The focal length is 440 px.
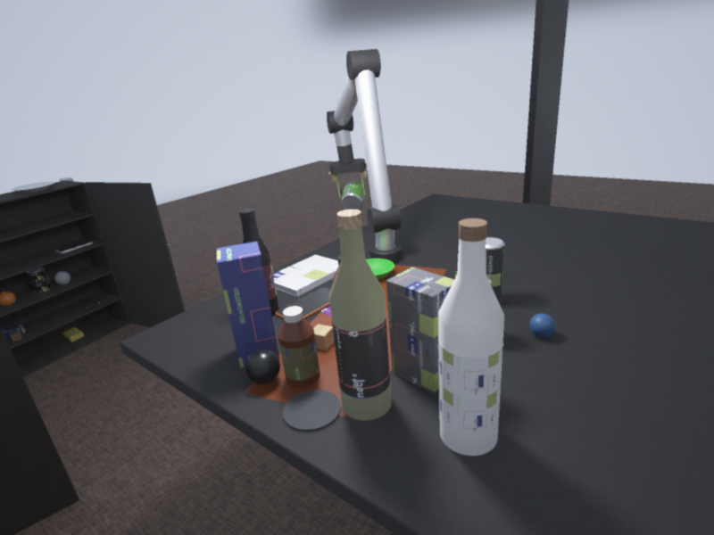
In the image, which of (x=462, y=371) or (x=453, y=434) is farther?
(x=453, y=434)

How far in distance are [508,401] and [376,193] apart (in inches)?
24.84

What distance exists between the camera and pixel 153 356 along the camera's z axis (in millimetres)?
848

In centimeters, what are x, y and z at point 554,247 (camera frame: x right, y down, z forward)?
(52.4, -5.3, 117.5)

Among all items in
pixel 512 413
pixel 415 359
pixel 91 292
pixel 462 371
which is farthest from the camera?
pixel 91 292

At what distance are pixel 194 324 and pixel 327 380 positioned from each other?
0.377 m

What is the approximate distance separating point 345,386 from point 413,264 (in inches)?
22.49

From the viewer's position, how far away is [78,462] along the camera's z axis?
5.106 feet

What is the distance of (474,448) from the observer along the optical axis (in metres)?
0.564

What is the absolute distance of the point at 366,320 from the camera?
0.579m

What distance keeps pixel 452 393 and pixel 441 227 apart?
0.910 m

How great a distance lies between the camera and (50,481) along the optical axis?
1.333 m

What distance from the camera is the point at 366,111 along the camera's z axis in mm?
1093

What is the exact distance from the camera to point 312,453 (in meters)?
0.594

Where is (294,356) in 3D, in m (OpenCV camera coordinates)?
(-0.099, 0.140, 0.699)

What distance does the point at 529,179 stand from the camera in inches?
104.49

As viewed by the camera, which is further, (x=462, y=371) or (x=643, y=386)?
(x=643, y=386)

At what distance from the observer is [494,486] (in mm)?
525

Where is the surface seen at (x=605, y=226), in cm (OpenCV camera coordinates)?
(72.0, -11.8, 128.4)

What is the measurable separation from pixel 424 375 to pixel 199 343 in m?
0.458

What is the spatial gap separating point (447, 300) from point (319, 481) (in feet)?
0.961

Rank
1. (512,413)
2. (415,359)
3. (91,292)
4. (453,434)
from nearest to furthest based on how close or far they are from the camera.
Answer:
(453,434), (512,413), (415,359), (91,292)

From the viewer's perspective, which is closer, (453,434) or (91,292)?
(453,434)
